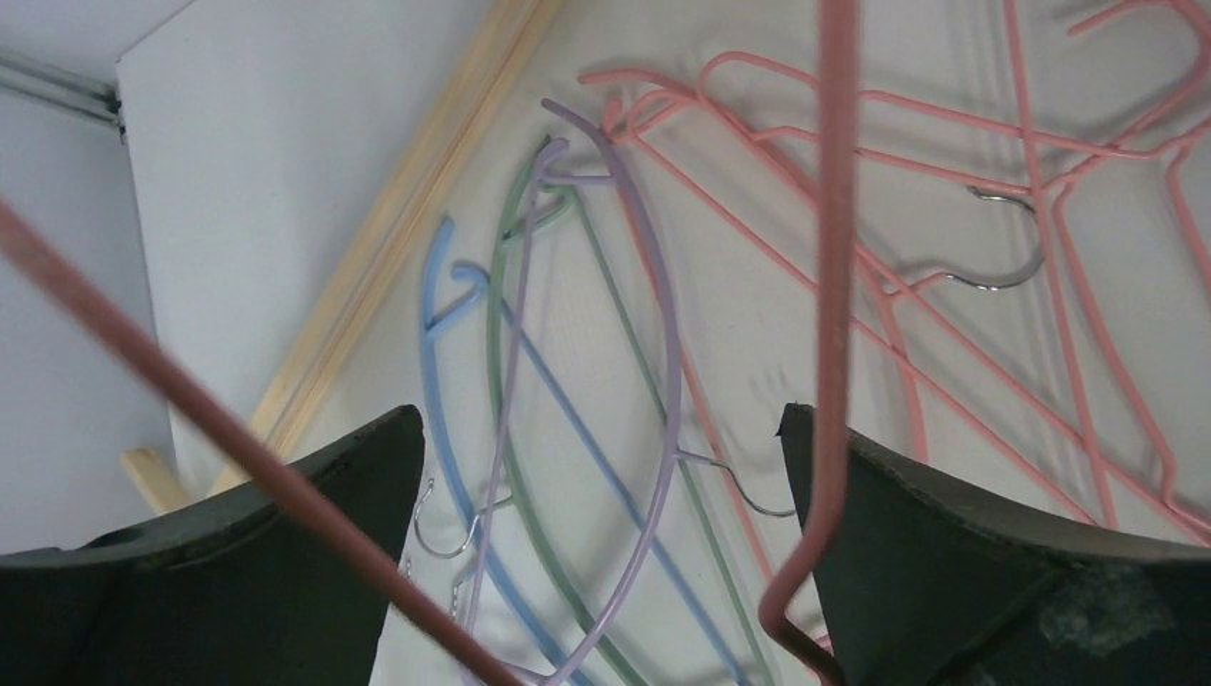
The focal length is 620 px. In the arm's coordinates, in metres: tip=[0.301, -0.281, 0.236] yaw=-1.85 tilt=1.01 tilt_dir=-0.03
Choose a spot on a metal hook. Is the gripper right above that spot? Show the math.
Metal hook: at (506, 500)
Going straight down, the gripper lands at: (745, 403)
Error right in the picture ≈ -0.163 m
Error up in the picture ≈ -0.066 m
Picture right, in the arm's axes = (cos(yaw), sin(yaw)) = (cos(-1.85), sin(-1.85)) = (-0.276, -0.961)
Picture up, in the arm's axes = (-sin(yaw), cos(yaw)) = (0.961, -0.276)
Move = error right × picture right + error up × picture up = -0.163 × (-0.276, -0.961) + (-0.066) × (0.961, -0.276) = (-0.018, 0.175) m
Goal = tip + move = (0.301, -0.281) + (-0.018, 0.175) = (0.283, -0.106) m
Length of the move = √((-0.018)² + 0.175²) = 0.176 m
Lined up (within 0.02 m)? 0.176 ≥ 0.02, so no
